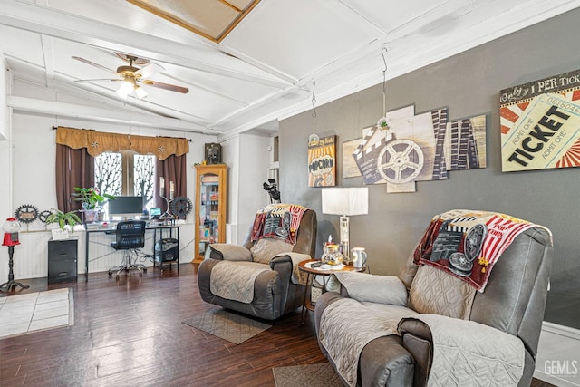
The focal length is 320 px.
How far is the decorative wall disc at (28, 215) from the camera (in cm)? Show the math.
Edge pixels: (14, 213), (38, 213)
Real size: about 36.7 cm
Size in the image = 38 - 14 = 24 px
Distance = focal length * real size / size in the image = 320 * 36.7 / 24 = 489.3 cm
